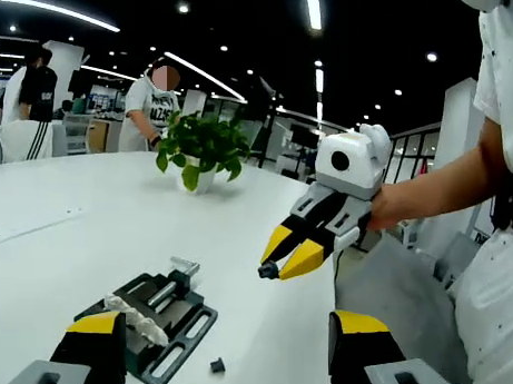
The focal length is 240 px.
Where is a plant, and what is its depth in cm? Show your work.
Location: (213, 141)
Opposite edges: (159, 149), (239, 157)
Apparent size = sqrt((239 - 159)**2 + (157 - 149)**2) = 80 px
Real size ~ 28.1 cm
Depth = focal length * real size / apparent size = 240 * 28.1 / 80 = 84.3 cm
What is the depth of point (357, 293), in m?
0.381
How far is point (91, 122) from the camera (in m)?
2.728
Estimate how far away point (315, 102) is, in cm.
541.9
